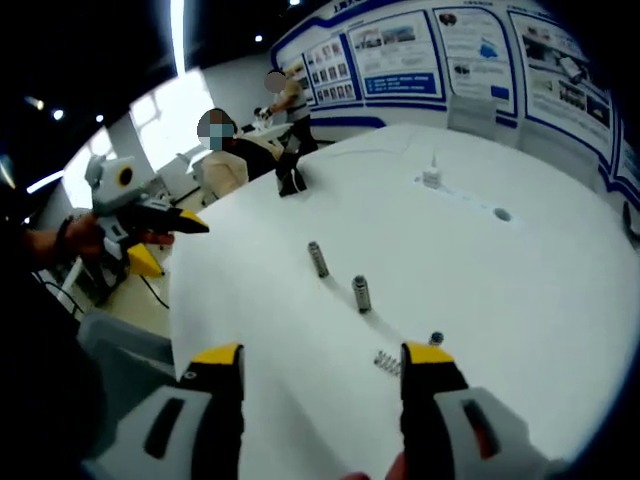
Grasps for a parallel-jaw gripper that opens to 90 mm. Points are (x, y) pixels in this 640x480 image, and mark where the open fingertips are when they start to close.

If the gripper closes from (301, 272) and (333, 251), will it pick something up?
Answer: Yes

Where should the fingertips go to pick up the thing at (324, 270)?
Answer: [[302, 264], [335, 259]]

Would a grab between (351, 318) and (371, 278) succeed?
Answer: Yes

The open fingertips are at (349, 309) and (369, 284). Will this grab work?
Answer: Yes

